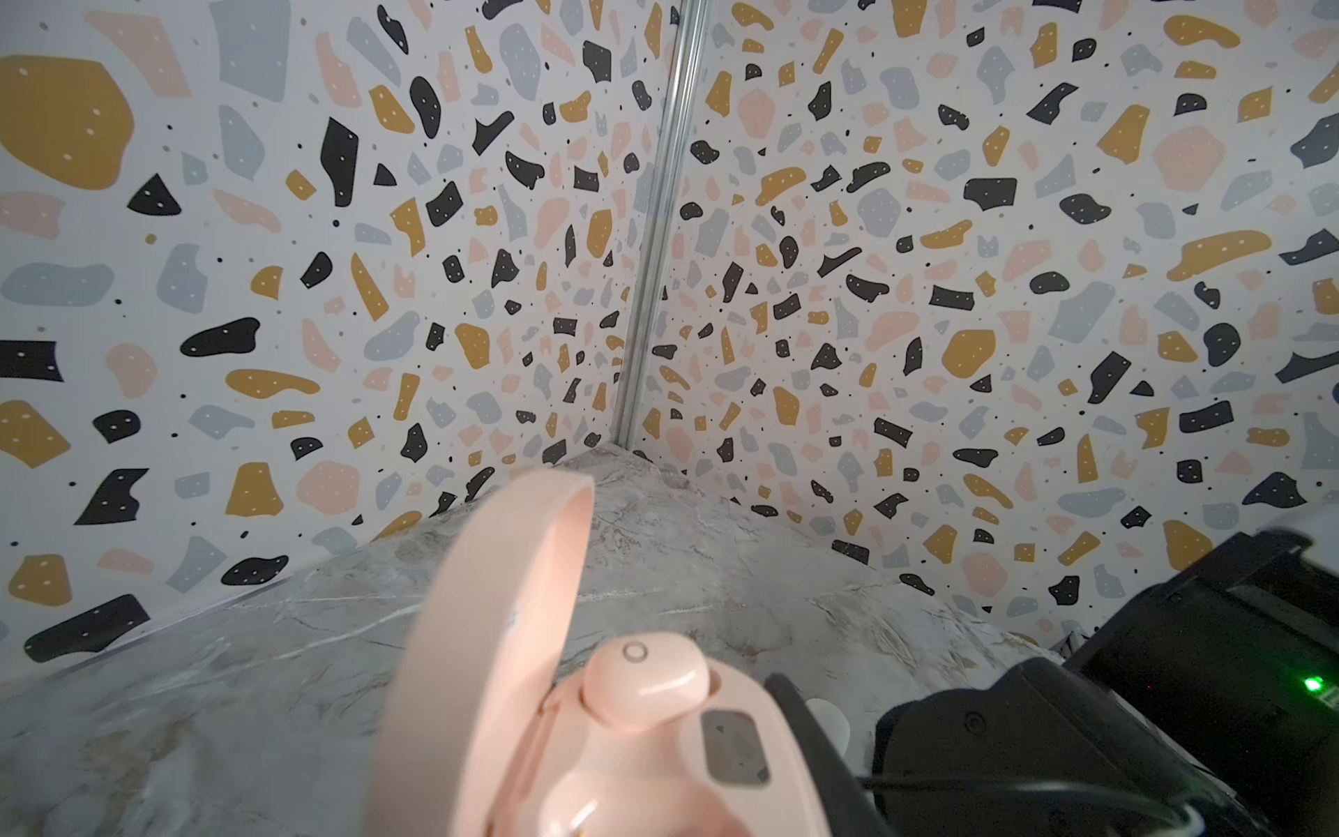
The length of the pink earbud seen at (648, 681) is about 2 cm.
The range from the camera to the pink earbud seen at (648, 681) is 8 cm.
